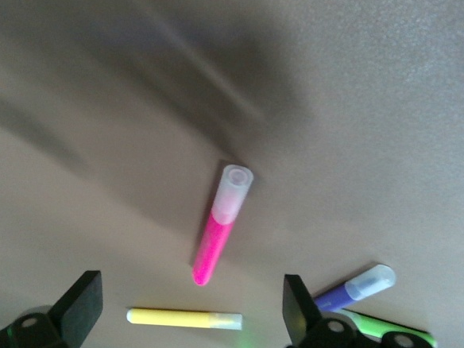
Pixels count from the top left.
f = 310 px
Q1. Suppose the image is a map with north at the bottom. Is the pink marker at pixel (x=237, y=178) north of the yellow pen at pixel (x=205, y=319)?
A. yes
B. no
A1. B

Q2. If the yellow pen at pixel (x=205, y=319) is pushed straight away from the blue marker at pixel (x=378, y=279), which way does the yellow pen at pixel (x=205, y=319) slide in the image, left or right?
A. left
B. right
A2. A

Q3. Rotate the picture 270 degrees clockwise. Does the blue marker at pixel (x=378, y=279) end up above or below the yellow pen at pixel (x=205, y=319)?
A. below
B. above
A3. B

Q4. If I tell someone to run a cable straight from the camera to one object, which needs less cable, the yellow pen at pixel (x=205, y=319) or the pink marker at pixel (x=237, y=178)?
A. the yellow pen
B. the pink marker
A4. B

